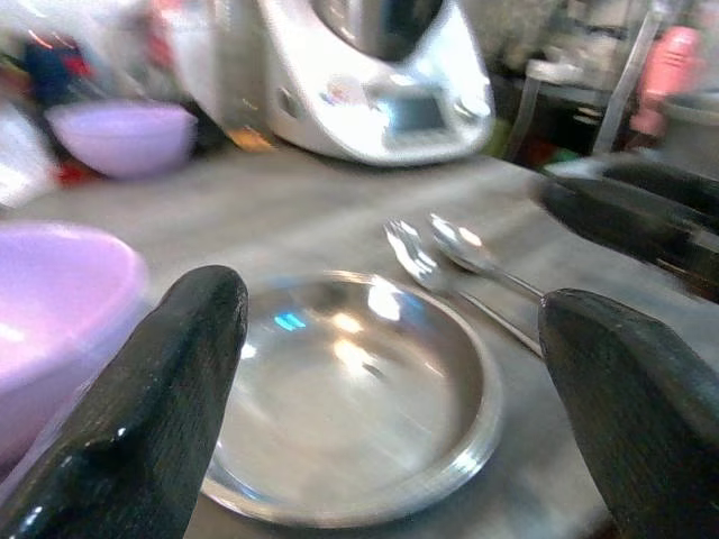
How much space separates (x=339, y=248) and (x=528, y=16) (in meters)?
0.680

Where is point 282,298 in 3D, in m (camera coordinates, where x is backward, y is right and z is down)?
(-0.269, -0.048, 0.018)

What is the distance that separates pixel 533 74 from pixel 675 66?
0.682ft

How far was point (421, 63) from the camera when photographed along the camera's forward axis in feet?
2.020

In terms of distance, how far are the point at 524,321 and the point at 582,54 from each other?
66.8 centimetres

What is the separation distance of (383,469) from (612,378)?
0.141 m

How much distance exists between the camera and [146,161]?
50.6 centimetres

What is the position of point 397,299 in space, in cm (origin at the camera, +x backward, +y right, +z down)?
(-27.0, 2.0, 1.9)

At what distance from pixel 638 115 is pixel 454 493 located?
736mm

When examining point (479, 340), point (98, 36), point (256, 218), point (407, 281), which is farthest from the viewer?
point (98, 36)

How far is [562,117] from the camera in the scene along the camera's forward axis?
82.3 cm

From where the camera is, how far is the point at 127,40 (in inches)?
23.22

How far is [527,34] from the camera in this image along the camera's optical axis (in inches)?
32.13

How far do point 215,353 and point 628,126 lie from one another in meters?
0.838

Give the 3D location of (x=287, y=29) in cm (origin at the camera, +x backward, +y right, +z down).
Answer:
(-54.1, -9.2, -28.3)

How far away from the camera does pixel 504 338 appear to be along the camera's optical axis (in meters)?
0.290

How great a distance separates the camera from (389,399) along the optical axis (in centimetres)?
23.2

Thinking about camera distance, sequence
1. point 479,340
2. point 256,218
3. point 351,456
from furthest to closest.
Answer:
point 256,218, point 479,340, point 351,456

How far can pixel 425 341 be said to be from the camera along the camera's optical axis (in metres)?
0.256

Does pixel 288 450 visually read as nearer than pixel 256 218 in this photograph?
Yes

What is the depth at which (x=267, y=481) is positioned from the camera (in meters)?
0.186

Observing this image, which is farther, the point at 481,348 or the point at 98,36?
the point at 98,36

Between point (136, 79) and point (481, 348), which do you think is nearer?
point (481, 348)
